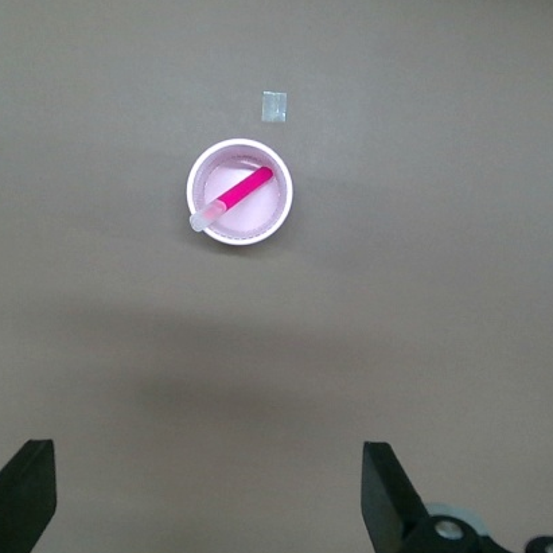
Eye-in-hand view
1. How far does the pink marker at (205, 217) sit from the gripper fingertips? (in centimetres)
Estimated at 28.7 centimetres.
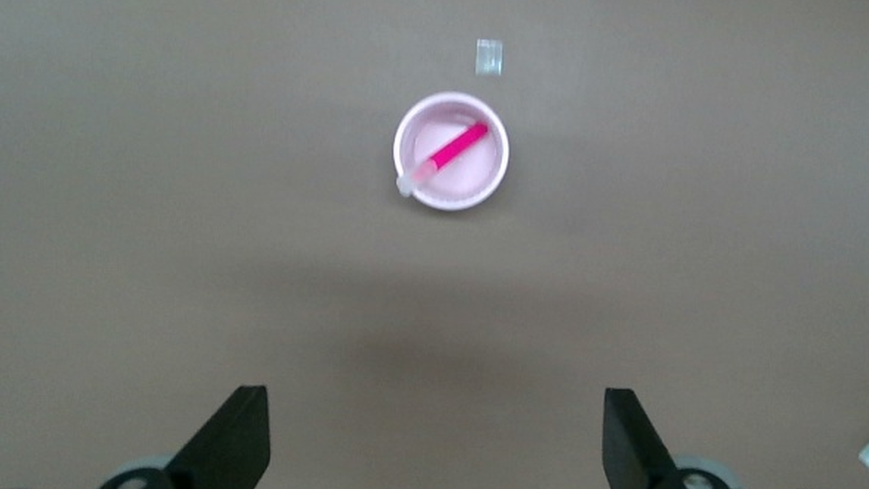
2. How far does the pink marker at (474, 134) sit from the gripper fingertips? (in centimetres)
Estimated at 32.5 centimetres.
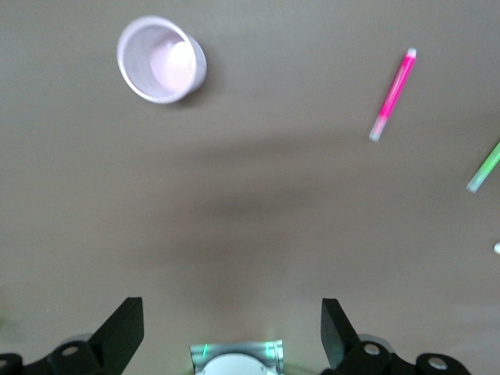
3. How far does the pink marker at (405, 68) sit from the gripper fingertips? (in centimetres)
Estimated at 41.2 centimetres.
